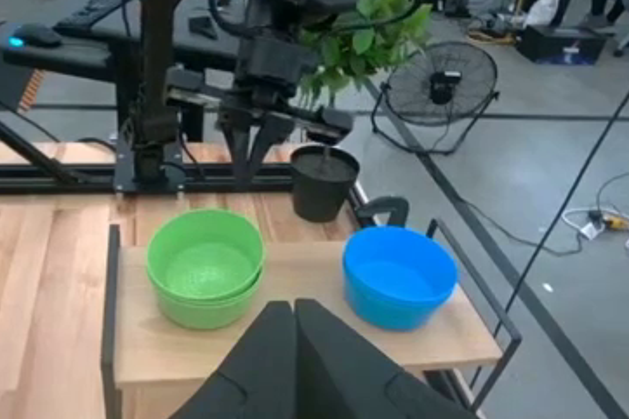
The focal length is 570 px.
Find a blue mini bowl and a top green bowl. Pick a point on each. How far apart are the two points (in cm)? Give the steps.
Blue mini bowl: pixel (397, 265), depth: about 63.1 cm
Top green bowl: pixel (204, 247), depth: about 62.8 cm
Difference across the image: about 21.7 cm
Depth difference = 63.1 - 62.8 = 0.3 cm
Straight-line distance = sqrt(difference across the image^2 + depth difference^2) = sqrt(21.7^2 + 0.3^2) = 21.7 cm
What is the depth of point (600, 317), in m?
2.049
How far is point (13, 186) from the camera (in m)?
0.966
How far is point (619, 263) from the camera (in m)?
2.312
